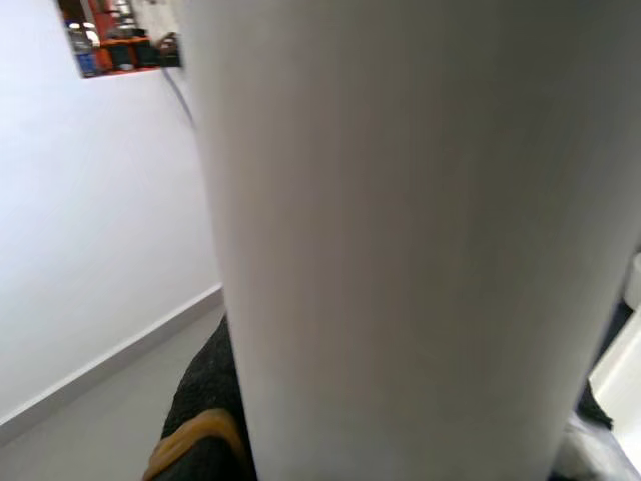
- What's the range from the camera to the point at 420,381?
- ~2 in.
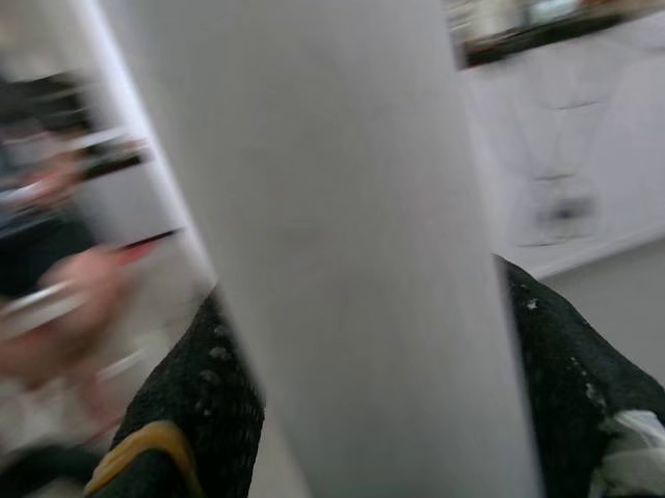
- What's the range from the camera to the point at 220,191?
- ~3 in.
